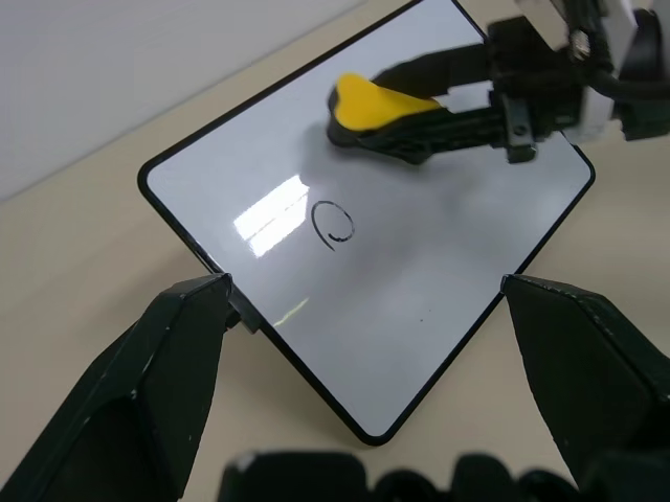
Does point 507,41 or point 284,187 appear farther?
point 284,187

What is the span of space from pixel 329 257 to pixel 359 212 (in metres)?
0.035

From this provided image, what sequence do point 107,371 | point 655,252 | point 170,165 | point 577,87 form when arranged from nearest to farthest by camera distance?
point 107,371 → point 577,87 → point 170,165 → point 655,252

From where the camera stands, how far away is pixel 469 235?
0.897 feet

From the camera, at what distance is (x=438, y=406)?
23.9cm

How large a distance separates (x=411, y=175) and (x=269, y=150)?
0.094 metres

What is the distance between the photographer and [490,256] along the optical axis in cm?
27.4

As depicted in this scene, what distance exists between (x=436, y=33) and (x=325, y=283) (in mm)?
214

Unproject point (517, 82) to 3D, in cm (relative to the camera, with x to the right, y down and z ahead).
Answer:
(8.5, -8.1, 18.8)

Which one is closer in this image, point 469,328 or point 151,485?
point 151,485

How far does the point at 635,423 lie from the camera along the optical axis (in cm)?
6.2

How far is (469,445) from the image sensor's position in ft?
0.737

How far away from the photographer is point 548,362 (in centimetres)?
8.4

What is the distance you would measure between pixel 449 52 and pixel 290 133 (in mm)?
101

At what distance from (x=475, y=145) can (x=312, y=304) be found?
0.402 ft

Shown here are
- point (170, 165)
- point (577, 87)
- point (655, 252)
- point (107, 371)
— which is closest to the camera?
point (107, 371)

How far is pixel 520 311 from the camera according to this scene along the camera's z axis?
97 mm

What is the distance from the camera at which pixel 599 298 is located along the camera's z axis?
7.6 centimetres

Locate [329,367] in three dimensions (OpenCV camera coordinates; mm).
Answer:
(-3, 62, 225)

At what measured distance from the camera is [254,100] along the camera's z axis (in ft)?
0.809

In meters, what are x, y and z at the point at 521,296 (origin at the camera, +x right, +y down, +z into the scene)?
(0.044, 0.010, 0.097)

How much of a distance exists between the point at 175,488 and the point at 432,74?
0.226 metres

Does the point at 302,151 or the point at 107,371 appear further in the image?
the point at 302,151
